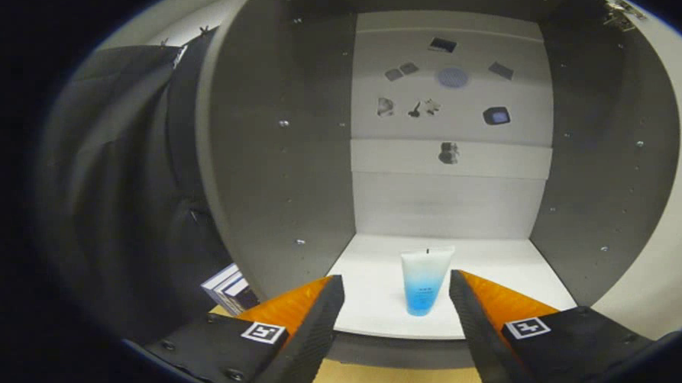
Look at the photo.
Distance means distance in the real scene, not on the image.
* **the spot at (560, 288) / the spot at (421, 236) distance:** 295 millimetres
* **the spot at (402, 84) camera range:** 383 millimetres
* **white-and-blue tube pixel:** (425, 281)
